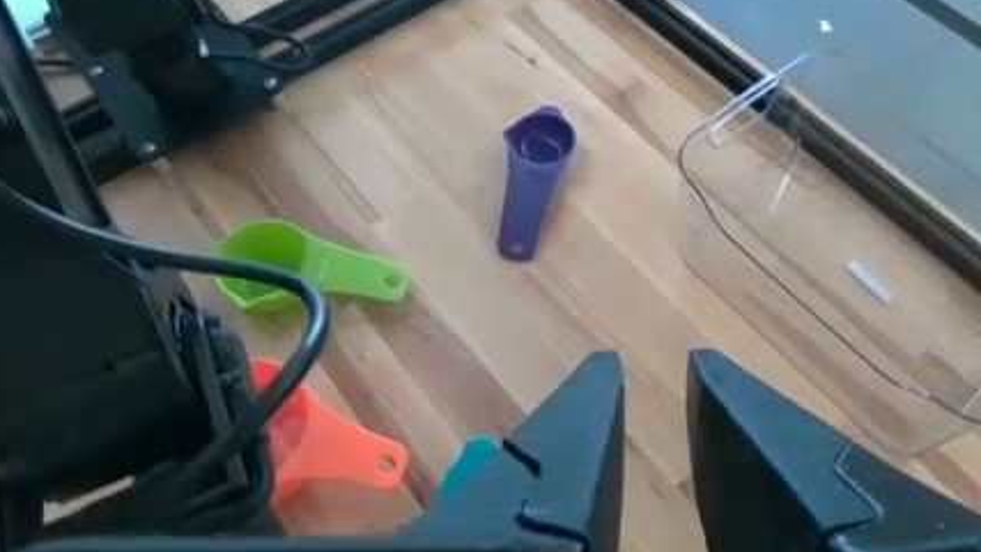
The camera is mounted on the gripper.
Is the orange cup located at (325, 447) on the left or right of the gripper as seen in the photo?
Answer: Left.
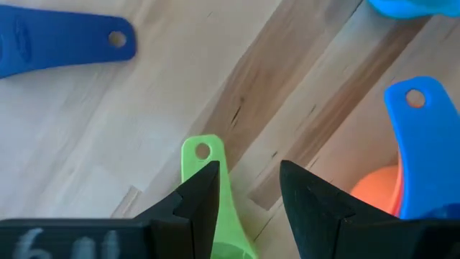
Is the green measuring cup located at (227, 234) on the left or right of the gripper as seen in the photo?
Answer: Left.
